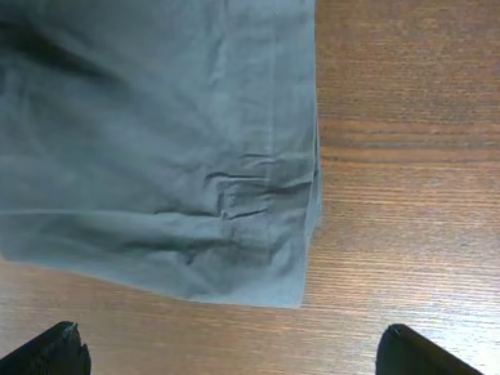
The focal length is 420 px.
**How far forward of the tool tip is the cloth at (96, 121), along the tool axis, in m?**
0.204 metres

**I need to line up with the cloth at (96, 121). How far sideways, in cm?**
left by 9.3 centimetres

